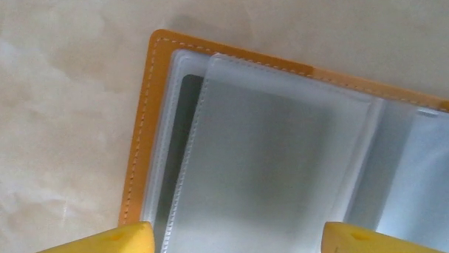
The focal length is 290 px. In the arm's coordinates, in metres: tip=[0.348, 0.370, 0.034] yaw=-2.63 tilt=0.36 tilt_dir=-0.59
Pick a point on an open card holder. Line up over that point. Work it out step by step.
Open card holder: pixel (140, 131)
Where the gripper would land: (244, 218)
Offset right in the picture: about -0.044 m
Offset up in the picture: about 0.030 m
Picture right, in the arm's axes = (cos(yaw), sin(yaw)) = (cos(-2.63), sin(-2.63)) = (-0.872, -0.490)
Picture up, in the arm's axes = (-sin(yaw), cos(yaw)) = (0.490, -0.872)
Move = offset right * picture right + offset up * picture up = -0.044 * (-0.872, -0.490) + 0.030 * (0.490, -0.872) = (0.053, -0.005) m
Target = tip + move = (0.348, 0.370) + (0.053, -0.005) = (0.401, 0.365) m
Length of the move = sqrt(0.053^2 + (-0.005)^2) = 0.053 m
Lined up before moving (within 0.02 m)? 0.053 >= 0.02, so no
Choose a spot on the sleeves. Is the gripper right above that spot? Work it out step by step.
Sleeves: pixel (273, 168)
Where the gripper would land: (244, 218)
Offset right in the picture: about 0.010 m
Offset up in the picture: about 0.020 m
Picture right, in the arm's axes = (cos(yaw), sin(yaw)) = (cos(-2.63), sin(-2.63)) = (-0.872, -0.490)
Picture up, in the arm's axes = (-sin(yaw), cos(yaw)) = (0.490, -0.872)
Move = offset right * picture right + offset up * picture up = 0.010 * (-0.872, -0.490) + 0.020 * (0.490, -0.872) = (0.001, -0.022) m
Target = tip + move = (0.348, 0.370) + (0.001, -0.022) = (0.349, 0.348) m
Length of the move = sqrt(0.001^2 + (-0.022)^2) = 0.022 m
Lined up (within 0.02 m)? 0.022 >= 0.02, so no
